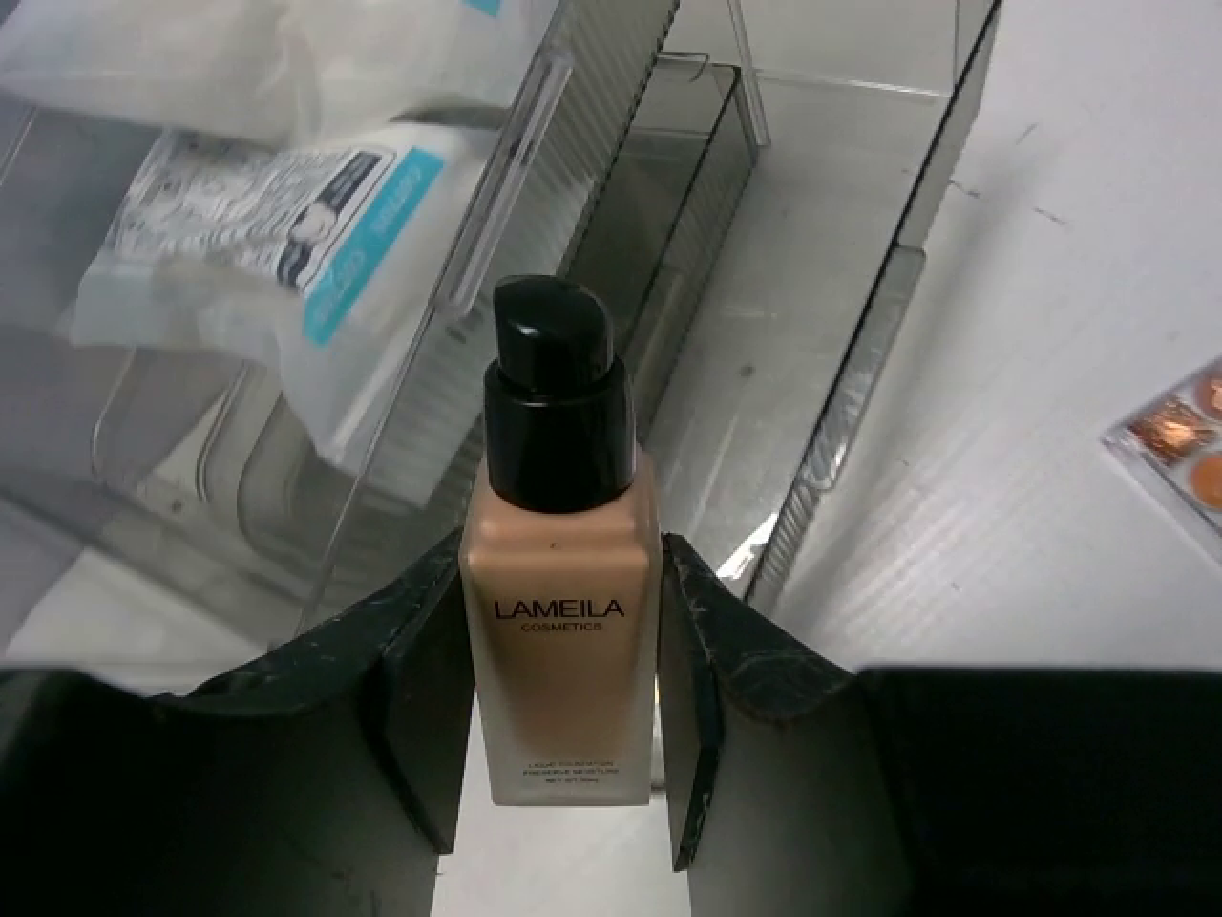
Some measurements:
Operator: How wide is the tan foundation bottle @ [562, 543] where the fingers would close on it, in centimetres?
Robot: roughly 3.0 cm
Operator: Estimate the true distance between the eyeshadow palette @ [1169, 444] and the tan foundation bottle @ [562, 543]. Measure in centimetres.
Robot: roughly 24.0 cm
Operator: Which object lies further away from the lens, the eyeshadow palette @ [1169, 444] or the tan foundation bottle @ [562, 543]?
Robot: the eyeshadow palette
